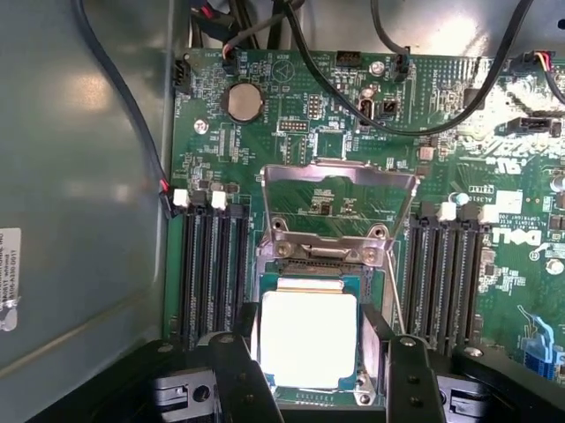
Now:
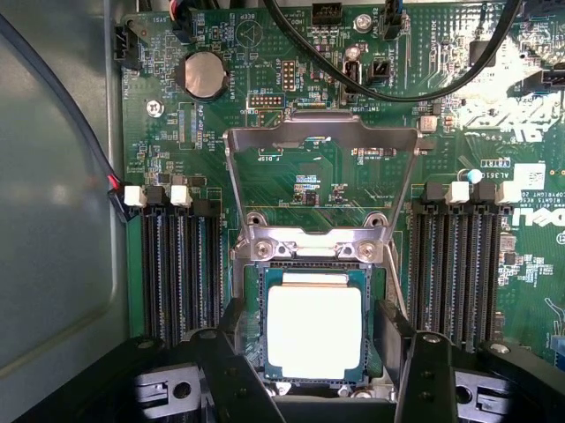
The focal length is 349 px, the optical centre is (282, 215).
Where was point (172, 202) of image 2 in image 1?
[212, 205]
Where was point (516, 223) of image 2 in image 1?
[496, 240]
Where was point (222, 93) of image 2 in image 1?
[258, 118]
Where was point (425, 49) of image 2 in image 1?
[427, 92]
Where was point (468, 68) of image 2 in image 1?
[461, 110]
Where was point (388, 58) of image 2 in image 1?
[396, 98]
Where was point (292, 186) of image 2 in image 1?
[310, 198]
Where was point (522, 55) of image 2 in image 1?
[506, 102]
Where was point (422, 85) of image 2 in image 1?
[423, 121]
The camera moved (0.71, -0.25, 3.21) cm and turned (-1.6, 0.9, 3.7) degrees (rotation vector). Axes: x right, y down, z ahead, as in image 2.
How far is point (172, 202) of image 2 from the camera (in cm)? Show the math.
Same point in image 1: (212, 205)
Lens distortion: small
Without the rotation = (212, 205) rotated by (1.6, -0.9, -3.7) degrees = (205, 200)
Shift in x = 205 - 172 = 33 px
Pixels from centre = 205 - 282 = -77 px
Depth = (focal length * move right - pixels from centre * move ahead) / shift = (349 * 0.71 - (-77) * 3.21) / 33 = (247.79 - (-247.17)) / 33 = 494.96 / 33 = 15.0 cm
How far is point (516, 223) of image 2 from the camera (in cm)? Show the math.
Same point in image 1: (496, 240)
Lens distortion: small
Without the rotation = (496, 240) rotated by (1.6, -0.9, -3.7) degrees = (489, 217)
Shift in x = 489 - 516 = -27 px
Pixels from centre = 489 - 282 = 207 px
Depth = (focal length * move right - pixels from centre * move ahead) / shift = (349 * 0.71 - 207 * 3.21) / (-27) = (247.79 - 664.47) / (-27) = -416.68 / (-27) = 15.4 cm
